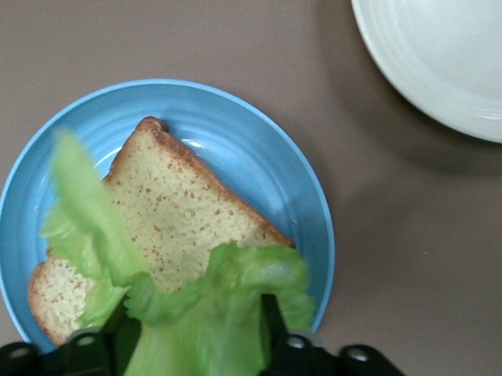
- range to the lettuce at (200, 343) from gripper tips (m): 0.022
